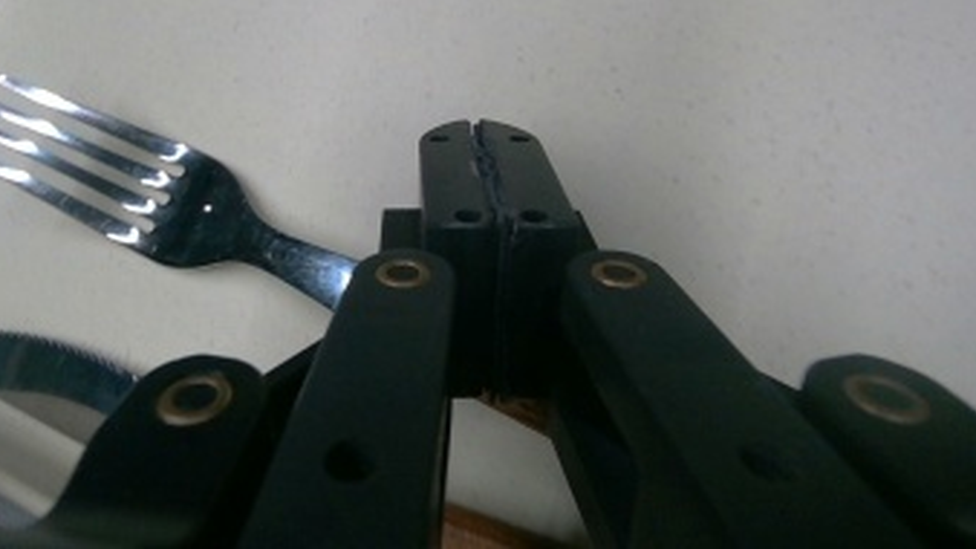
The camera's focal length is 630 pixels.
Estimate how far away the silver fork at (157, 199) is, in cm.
13.0
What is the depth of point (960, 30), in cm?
9.5
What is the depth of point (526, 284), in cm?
8.1
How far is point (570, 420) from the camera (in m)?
0.079
